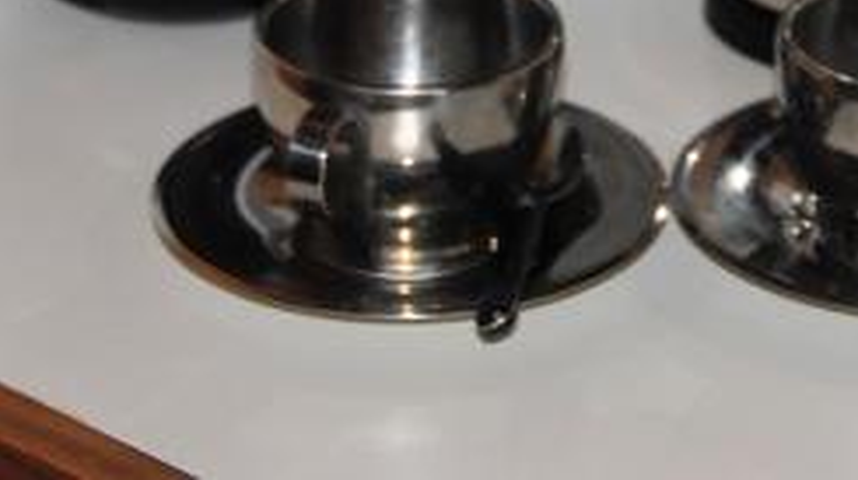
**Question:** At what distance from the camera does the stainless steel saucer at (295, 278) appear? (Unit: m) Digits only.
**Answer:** 1.52

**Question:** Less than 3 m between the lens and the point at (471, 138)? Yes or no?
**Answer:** Yes

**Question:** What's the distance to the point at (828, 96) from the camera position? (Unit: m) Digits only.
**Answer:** 1.51

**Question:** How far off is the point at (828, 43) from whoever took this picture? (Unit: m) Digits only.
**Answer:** 1.57

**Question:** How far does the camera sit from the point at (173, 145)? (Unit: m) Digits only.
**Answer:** 1.59

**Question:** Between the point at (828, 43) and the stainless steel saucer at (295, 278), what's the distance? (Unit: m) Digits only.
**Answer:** 0.17

